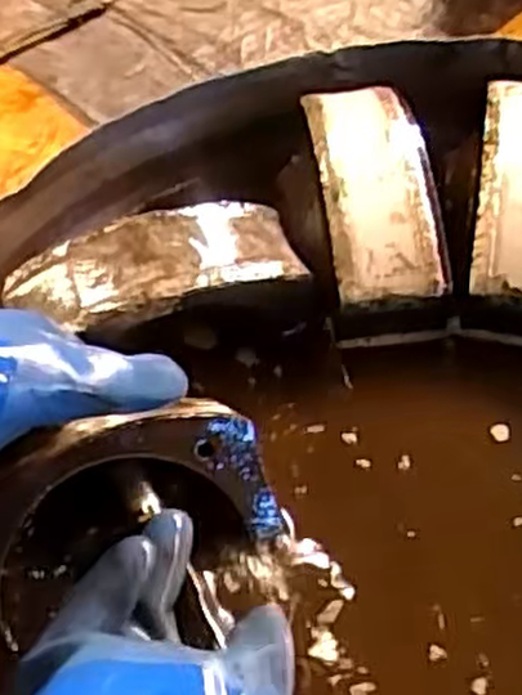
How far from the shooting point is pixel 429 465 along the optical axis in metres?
0.50

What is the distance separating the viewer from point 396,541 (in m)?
0.47

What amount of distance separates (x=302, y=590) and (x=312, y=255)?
0.19 metres

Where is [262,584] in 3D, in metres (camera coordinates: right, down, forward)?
(0.000, 0.113, 0.457)

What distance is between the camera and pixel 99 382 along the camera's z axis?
1.282 ft

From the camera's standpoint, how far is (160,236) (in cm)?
51.5

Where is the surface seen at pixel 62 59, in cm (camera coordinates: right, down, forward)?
(-31.6, -45.8, 150.1)

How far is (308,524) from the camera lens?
1.580ft

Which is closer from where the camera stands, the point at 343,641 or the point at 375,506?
the point at 343,641

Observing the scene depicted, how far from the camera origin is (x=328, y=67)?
2.029ft

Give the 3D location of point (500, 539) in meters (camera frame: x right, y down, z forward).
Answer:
(0.116, 0.093, 0.471)

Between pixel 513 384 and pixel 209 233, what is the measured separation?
18.8 centimetres

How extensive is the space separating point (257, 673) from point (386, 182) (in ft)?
0.96

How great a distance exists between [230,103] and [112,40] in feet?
3.25

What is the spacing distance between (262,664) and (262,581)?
91 millimetres

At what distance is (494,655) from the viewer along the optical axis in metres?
0.44

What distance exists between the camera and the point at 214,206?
0.54 metres

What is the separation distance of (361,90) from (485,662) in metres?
0.35

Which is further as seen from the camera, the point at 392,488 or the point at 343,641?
the point at 392,488

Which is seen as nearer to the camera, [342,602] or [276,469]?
[342,602]

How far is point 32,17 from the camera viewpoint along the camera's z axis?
1619 millimetres
